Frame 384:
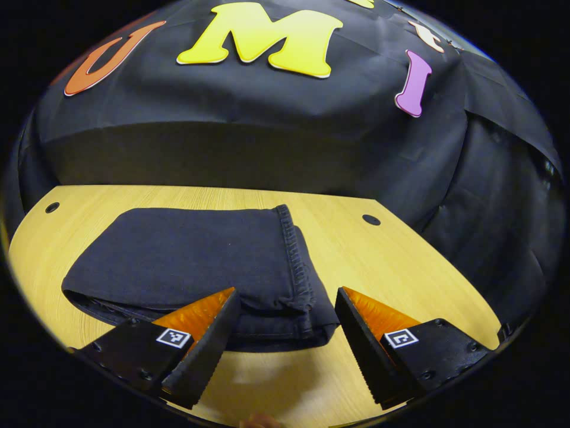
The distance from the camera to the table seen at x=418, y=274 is 28.9 cm.
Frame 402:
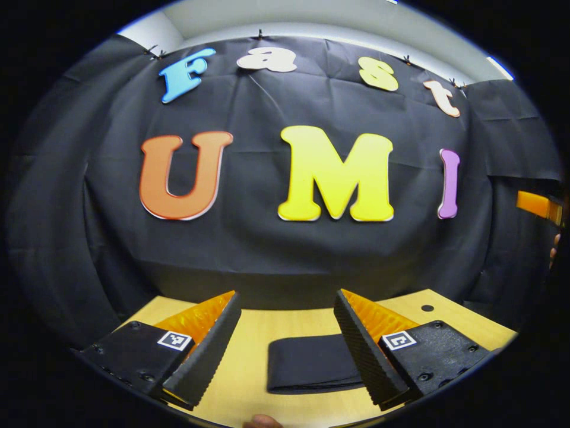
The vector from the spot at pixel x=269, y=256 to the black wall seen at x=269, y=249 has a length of 2.1 cm.
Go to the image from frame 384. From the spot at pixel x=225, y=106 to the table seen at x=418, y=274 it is 53.0 cm.
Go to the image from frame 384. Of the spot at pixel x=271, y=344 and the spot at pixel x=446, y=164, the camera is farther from the spot at pixel x=446, y=164.
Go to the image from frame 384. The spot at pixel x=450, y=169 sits 54.9 cm from the camera.
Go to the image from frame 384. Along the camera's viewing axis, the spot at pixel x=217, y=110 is 30.3 cm out.
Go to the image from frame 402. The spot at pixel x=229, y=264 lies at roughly 48.8 cm from the camera.
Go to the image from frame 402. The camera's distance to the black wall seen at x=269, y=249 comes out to 49.1 cm.
